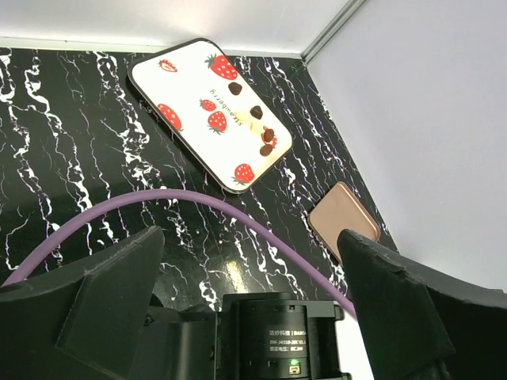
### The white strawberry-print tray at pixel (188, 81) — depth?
70.0 cm.

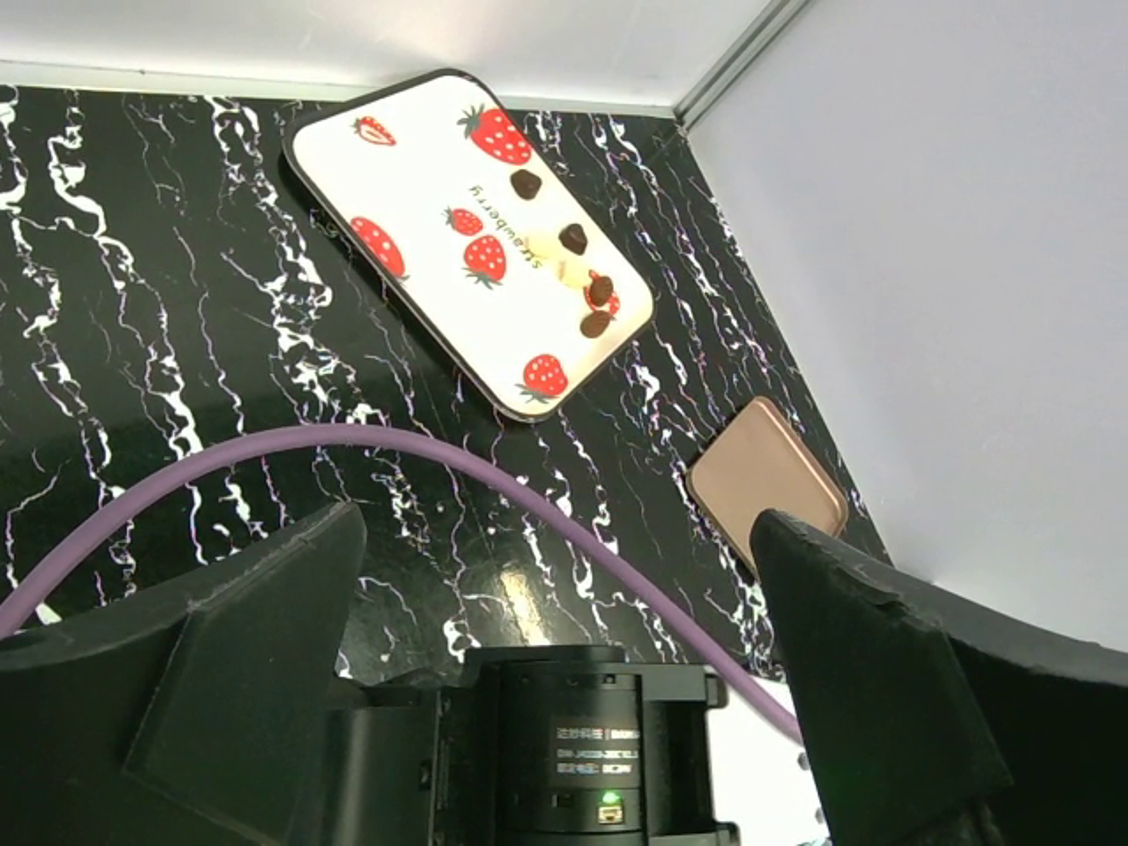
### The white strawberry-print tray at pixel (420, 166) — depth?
68.8 cm.

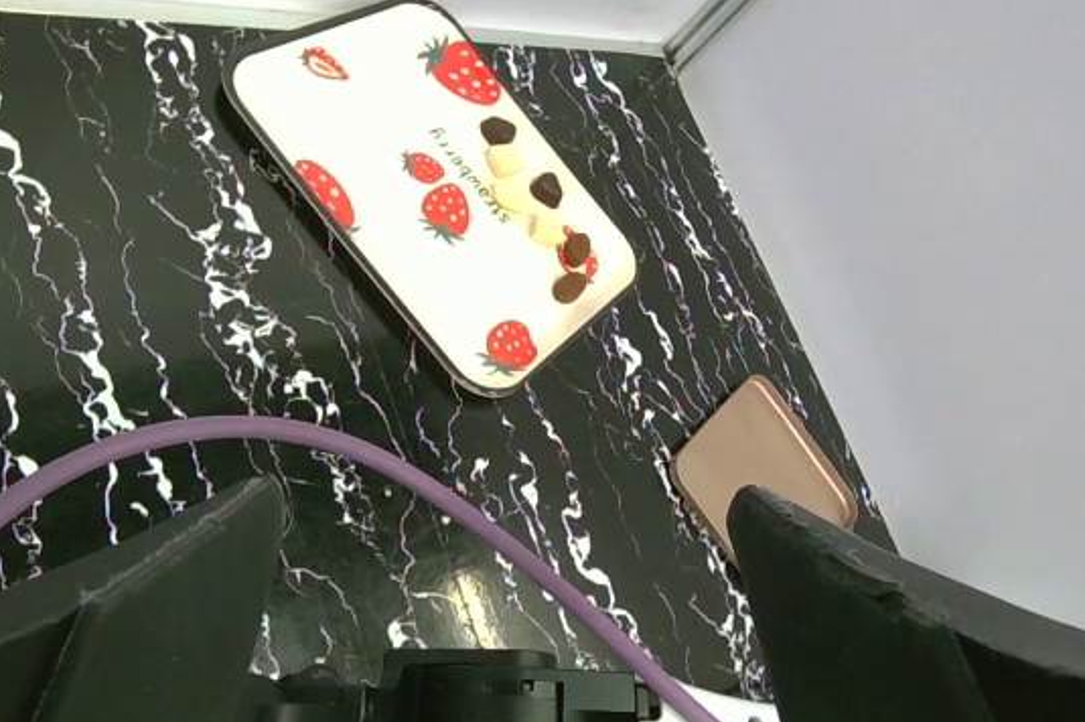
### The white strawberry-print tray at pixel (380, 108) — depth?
69.9 cm.

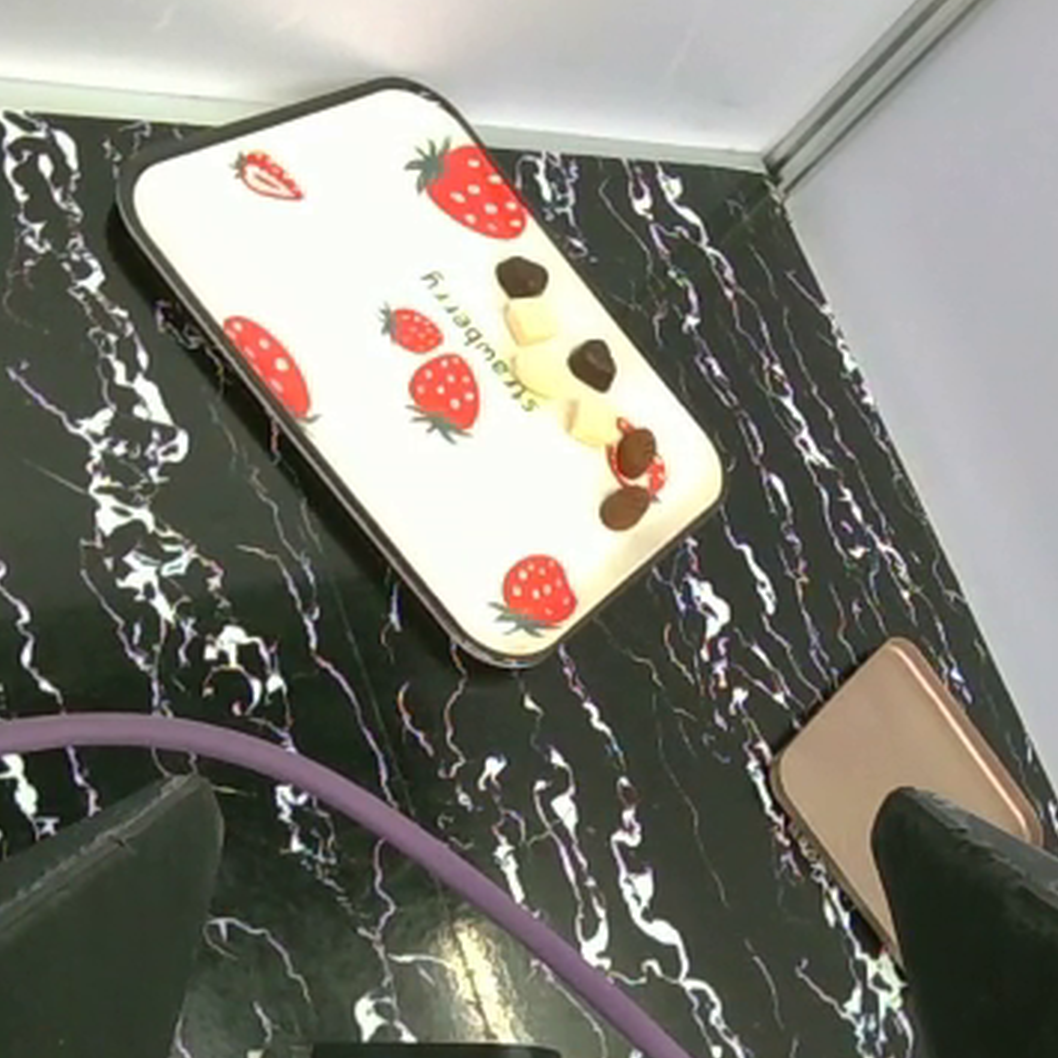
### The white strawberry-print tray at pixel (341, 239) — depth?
69.8 cm.

